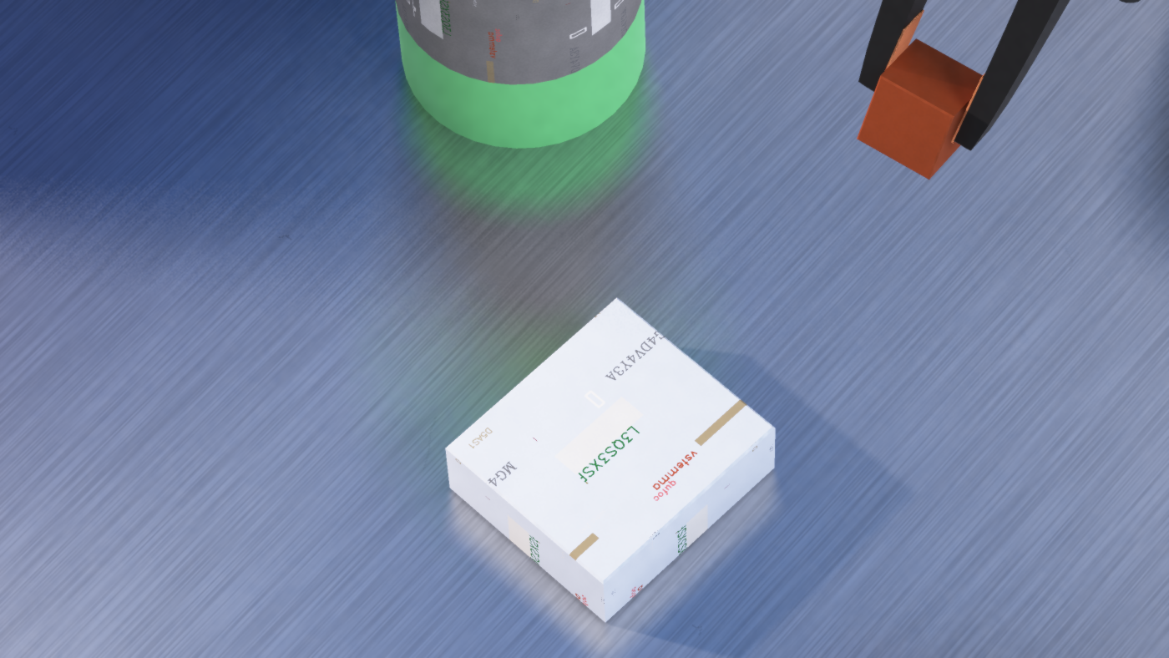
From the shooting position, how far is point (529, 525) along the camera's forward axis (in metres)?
1.398

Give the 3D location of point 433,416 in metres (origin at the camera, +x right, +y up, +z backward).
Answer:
(-0.051, -0.030, -1.448)

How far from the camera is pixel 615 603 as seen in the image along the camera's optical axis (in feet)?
4.596

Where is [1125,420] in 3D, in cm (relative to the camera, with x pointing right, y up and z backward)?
(18.4, -3.1, -144.0)

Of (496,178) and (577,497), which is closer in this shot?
(577,497)

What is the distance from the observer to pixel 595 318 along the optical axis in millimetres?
1433

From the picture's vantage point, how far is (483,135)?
1502 mm

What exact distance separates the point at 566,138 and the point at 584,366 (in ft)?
0.373

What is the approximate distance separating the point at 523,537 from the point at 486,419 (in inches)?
1.62

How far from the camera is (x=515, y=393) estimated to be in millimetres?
1419

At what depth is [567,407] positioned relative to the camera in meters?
1.416

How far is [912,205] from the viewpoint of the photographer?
148.7 cm

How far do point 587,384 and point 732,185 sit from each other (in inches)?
4.46

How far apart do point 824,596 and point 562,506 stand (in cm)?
9.3

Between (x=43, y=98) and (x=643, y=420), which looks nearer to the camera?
(x=643, y=420)

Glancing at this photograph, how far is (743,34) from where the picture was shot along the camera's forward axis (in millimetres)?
1527
